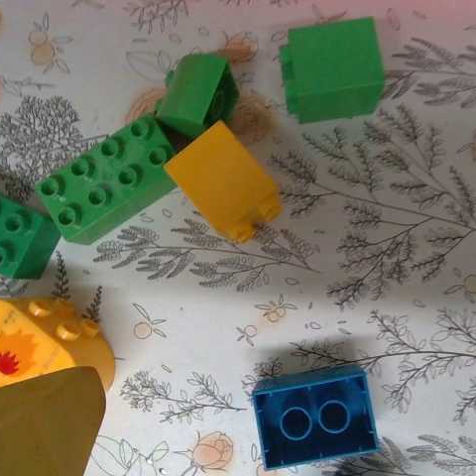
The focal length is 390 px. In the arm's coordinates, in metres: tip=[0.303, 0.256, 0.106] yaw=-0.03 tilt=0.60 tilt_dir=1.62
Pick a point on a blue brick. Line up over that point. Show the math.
Blue brick: pixel (313, 417)
Going straight down, the gripper lands at: (304, 344)
Offset right in the picture ~ 0.004 m
Offset up in the picture ~ -0.029 m
Picture right, in the arm's axes = (cos(yaw), sin(yaw)) = (cos(-0.03), sin(-0.03)) = (1.000, -0.030)
Picture up, in the arm's axes = (-sin(yaw), cos(yaw)) = (0.030, 1.000)
Move = offset right * picture right + offset up * picture up = 0.004 * (1.000, -0.030) + (-0.029) * (0.030, 1.000) = (0.003, -0.029) m
Target = tip + move = (0.303, 0.256) + (0.003, -0.029) = (0.306, 0.227) m
Distance to move = sqrt(0.003**2 + (-0.029)**2) = 0.029 m
Already lined up (within 0.02 m)? 0.029 >= 0.02, so no
